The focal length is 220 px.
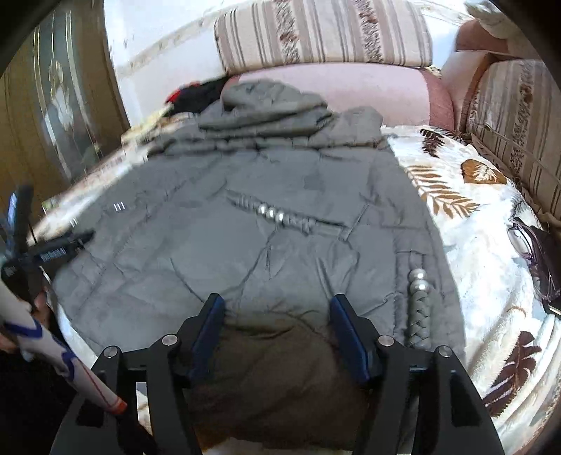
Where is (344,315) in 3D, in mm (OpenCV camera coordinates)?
(30, 32, 88)

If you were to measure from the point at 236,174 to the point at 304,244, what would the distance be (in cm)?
15.4

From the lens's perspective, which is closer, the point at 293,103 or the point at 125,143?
the point at 293,103

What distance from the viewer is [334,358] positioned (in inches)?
3.37

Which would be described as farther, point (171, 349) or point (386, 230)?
point (386, 230)

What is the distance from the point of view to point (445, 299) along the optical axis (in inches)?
3.57

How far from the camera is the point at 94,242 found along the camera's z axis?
18.4 centimetres

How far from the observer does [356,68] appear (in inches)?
18.49

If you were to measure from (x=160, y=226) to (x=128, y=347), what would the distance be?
0.119 meters

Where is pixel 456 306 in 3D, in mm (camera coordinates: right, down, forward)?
(102, 37, 86)

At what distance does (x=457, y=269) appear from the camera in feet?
0.433

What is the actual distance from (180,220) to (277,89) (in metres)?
0.377

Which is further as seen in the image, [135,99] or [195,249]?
[135,99]

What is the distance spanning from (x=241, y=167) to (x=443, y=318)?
266mm

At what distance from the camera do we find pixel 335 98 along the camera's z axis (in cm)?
51.1

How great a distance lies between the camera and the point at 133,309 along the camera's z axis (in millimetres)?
113

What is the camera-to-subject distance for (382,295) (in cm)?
10.3

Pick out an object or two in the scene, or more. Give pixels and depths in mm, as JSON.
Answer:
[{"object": "pink bolster", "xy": [350, 87], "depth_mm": 481}]
